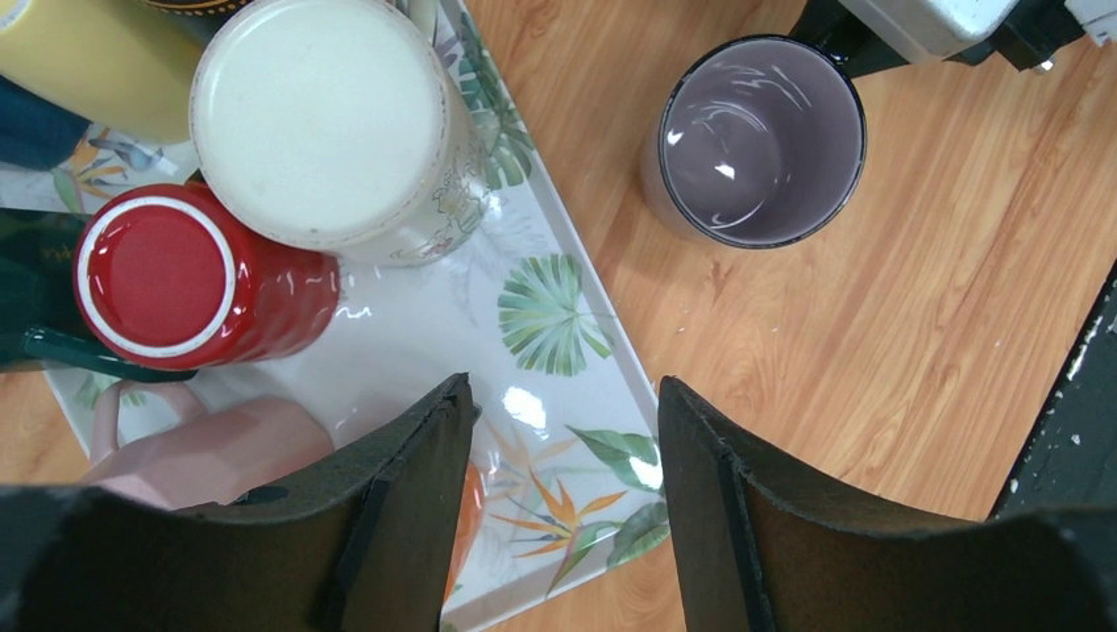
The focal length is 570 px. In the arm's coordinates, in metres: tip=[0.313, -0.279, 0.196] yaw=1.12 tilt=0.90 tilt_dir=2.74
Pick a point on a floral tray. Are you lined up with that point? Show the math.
Floral tray: pixel (498, 315)
Going straight down, the gripper lands at: (584, 352)
Gap right in the picture: about -0.049 m
Gap up in the picture: about 0.022 m
Picture right, in the arm's axes = (cos(yaw), sin(yaw)) = (cos(1.12), sin(1.12)) = (0.436, 0.900)
Picture up, in the arm's axes = (-sin(yaw), cos(yaw)) = (-0.900, 0.436)
Move = gap right * picture right + gap up * picture up = -0.049 * (0.436, 0.900) + 0.022 * (-0.900, 0.436) = (-0.041, -0.035) m
Goal = tip + move = (0.313, -0.279) + (-0.041, -0.035) = (0.272, -0.314) m
Distance to move = sqrt((-0.041)^2 + (-0.035)^2) = 0.054 m
Lined up (within 0.02 m)? 0.054 >= 0.02, so no
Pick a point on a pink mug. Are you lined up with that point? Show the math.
Pink mug: pixel (235, 448)
Going straight down, the gripper lands at: (584, 352)
Gap right in the picture: about -0.160 m
Gap up in the picture: about -0.043 m
Picture right, in the arm's axes = (cos(yaw), sin(yaw)) = (cos(1.12), sin(1.12)) = (0.436, 0.900)
Picture up, in the arm's axes = (-sin(yaw), cos(yaw)) = (-0.900, 0.436)
Move = gap right * picture right + gap up * picture up = -0.160 * (0.436, 0.900) + (-0.043) * (-0.900, 0.436) = (-0.031, -0.163) m
Goal = tip + move = (0.313, -0.279) + (-0.031, -0.163) = (0.282, -0.442) m
Distance to move = sqrt((-0.031)^2 + (-0.163)^2) = 0.166 m
Lined up (within 0.02 m)? 0.166 >= 0.02, so no
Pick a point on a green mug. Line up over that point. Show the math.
Green mug: pixel (44, 332)
Going straight down, the gripper lands at: (584, 352)
Gap right in the picture: about -0.237 m
Gap up in the picture: about 0.011 m
Picture right, in the arm's axes = (cos(yaw), sin(yaw)) = (cos(1.12), sin(1.12)) = (0.436, 0.900)
Picture up, in the arm's axes = (-sin(yaw), cos(yaw)) = (-0.900, 0.436)
Move = gap right * picture right + gap up * picture up = -0.237 * (0.436, 0.900) + 0.011 * (-0.900, 0.436) = (-0.113, -0.209) m
Goal = tip + move = (0.313, -0.279) + (-0.113, -0.209) = (0.200, -0.488) m
Distance to move = sqrt((-0.113)^2 + (-0.209)^2) = 0.238 m
Already lined up (within 0.02 m)? 0.238 >= 0.02, so no
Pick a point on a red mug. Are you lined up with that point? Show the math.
Red mug: pixel (203, 295)
Going straight down, the gripper lands at: (584, 352)
Gap right in the picture: about -0.161 m
Gap up in the picture: about 0.028 m
Picture right, in the arm's axes = (cos(yaw), sin(yaw)) = (cos(1.12), sin(1.12)) = (0.436, 0.900)
Picture up, in the arm's axes = (-sin(yaw), cos(yaw)) = (-0.900, 0.436)
Move = gap right * picture right + gap up * picture up = -0.161 * (0.436, 0.900) + 0.028 * (-0.900, 0.436) = (-0.095, -0.133) m
Goal = tip + move = (0.313, -0.279) + (-0.095, -0.133) = (0.218, -0.412) m
Distance to move = sqrt((-0.095)^2 + (-0.133)^2) = 0.163 m
Lined up (within 0.02 m)? 0.163 >= 0.02, so no
